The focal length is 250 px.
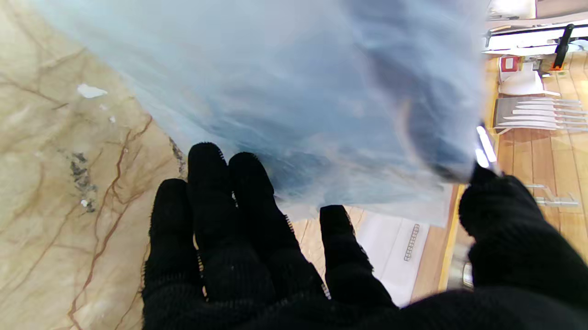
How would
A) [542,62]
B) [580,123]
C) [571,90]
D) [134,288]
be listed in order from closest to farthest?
[134,288]
[580,123]
[571,90]
[542,62]

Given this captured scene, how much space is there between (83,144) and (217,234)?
10.5cm

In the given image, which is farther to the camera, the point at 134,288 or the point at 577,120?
the point at 577,120

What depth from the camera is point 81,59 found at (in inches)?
4.98

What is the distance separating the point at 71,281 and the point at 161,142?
0.09 meters

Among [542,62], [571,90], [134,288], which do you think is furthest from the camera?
[542,62]

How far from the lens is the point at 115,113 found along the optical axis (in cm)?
14.1

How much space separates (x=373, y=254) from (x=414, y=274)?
7.2 cm

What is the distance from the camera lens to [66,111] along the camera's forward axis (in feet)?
0.41

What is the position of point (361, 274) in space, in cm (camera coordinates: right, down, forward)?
(2.8, 4.7, 10.5)

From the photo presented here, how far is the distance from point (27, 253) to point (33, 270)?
0.40 inches

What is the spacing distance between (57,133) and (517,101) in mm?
842

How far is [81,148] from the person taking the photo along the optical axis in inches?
5.18

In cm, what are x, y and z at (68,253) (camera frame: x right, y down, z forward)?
(-12.1, 4.8, 13.4)

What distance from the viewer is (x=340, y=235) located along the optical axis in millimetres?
124

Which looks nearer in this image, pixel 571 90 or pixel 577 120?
pixel 577 120

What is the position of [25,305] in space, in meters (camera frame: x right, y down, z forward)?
(-0.134, 0.071, 0.122)

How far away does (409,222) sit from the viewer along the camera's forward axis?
1.572 ft

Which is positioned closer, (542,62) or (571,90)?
(571,90)

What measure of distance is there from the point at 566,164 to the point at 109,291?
2.164 feet

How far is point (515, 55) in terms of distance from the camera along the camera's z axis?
29.40 inches

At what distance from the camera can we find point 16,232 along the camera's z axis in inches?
4.57

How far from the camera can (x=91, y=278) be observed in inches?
5.65
